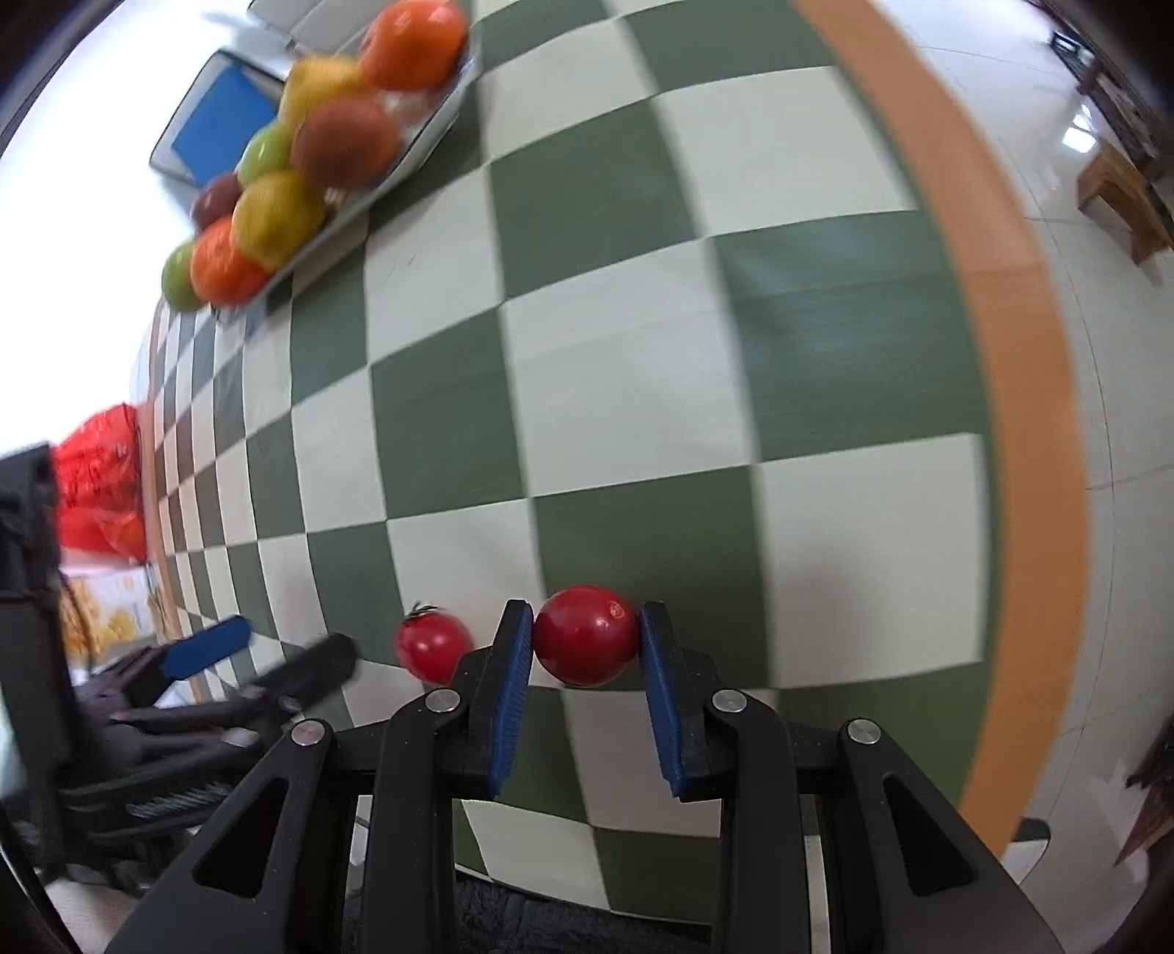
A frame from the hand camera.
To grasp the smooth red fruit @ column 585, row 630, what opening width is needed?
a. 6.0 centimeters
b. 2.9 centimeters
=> b.
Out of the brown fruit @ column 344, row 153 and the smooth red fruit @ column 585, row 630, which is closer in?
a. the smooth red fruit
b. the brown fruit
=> a.
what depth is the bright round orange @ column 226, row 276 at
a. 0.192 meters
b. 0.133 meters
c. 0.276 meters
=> a.
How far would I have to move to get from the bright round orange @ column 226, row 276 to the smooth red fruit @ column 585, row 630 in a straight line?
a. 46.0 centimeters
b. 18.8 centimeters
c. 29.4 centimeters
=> c.
